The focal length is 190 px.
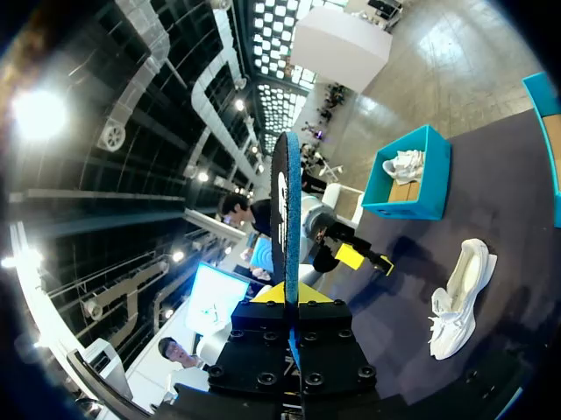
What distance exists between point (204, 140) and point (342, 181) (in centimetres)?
496.2

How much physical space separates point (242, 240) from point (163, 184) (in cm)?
351.4

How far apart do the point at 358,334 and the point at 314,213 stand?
572 millimetres

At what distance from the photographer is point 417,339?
34.2 centimetres

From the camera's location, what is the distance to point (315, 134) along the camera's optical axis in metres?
7.19

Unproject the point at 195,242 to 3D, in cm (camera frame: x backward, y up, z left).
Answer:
(-710.9, -119.3, 416.4)

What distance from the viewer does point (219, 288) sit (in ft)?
6.41

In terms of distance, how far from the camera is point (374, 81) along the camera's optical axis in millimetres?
4043

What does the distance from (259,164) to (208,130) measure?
9.278 feet

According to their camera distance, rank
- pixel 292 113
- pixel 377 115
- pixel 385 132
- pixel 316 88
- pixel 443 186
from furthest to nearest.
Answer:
pixel 292 113 → pixel 316 88 → pixel 377 115 → pixel 385 132 → pixel 443 186

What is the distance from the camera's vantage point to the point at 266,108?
281.18 inches

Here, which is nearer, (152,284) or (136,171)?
(136,171)

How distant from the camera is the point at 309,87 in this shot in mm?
6140

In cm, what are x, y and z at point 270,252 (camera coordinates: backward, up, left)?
(-334.5, -69.0, 41.3)

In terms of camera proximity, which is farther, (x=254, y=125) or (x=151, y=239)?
(x=254, y=125)

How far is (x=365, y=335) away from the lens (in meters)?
0.57

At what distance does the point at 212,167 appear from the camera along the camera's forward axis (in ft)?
22.91
